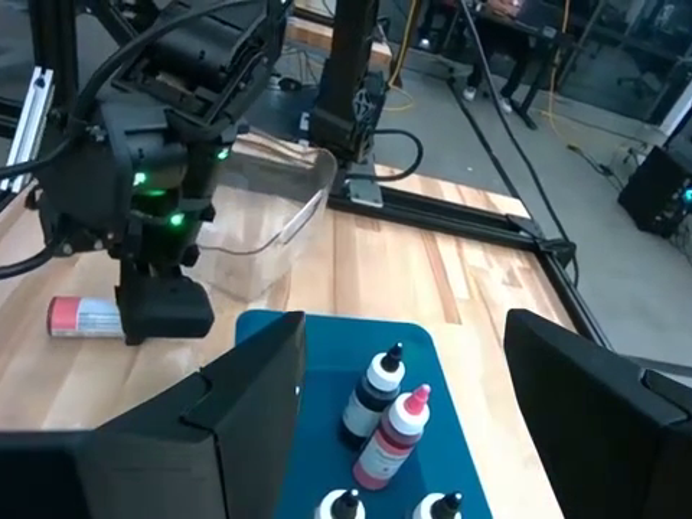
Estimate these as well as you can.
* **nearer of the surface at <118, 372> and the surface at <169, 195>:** The surface at <169, 195>
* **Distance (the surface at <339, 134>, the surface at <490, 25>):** 4.285 meters
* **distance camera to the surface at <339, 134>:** 0.615 meters
